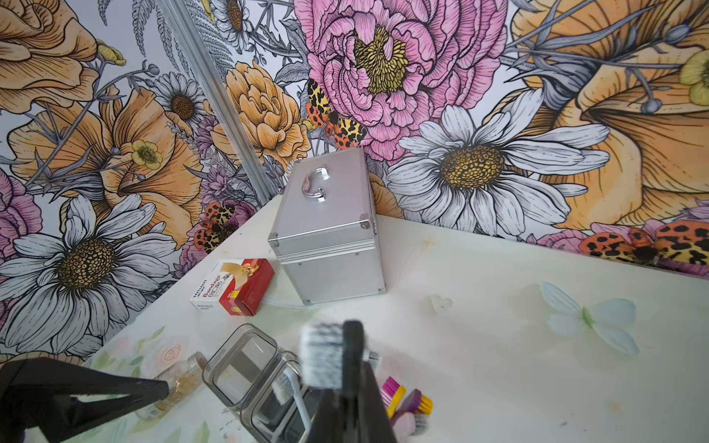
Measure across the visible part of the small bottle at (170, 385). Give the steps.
True size ≈ 5.2 cm
Edge pixels: (160, 373), (182, 399)
Apparent size = √((182 − 160)² + (399 − 373)²) = 34 px
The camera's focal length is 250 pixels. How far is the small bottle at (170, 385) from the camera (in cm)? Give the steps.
Distance from the camera = focal length × true size / apparent size = 250 × 5.2 / 34 = 38.2 cm
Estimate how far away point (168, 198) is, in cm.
62.5
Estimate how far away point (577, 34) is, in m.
0.282
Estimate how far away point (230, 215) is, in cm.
77.3
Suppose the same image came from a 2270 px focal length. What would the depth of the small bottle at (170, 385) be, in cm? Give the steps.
Distance from the camera = focal length × true size / apparent size = 2270 × 5.2 / 34 = 347.2 cm
